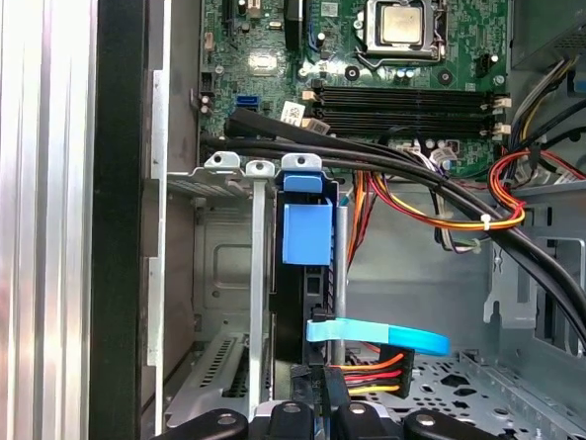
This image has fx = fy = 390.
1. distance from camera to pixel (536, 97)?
0.304 m
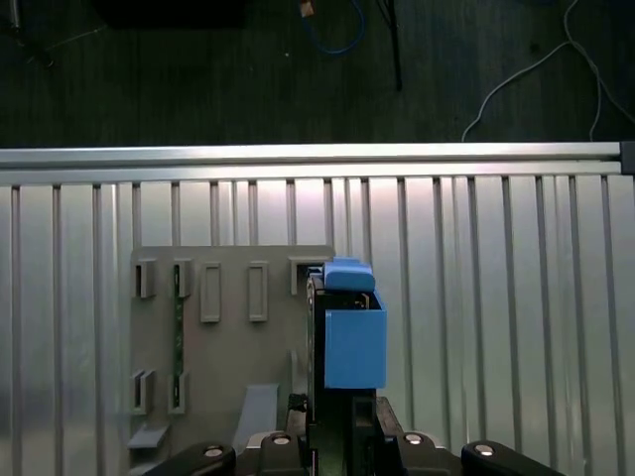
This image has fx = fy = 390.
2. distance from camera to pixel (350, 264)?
0.140 m
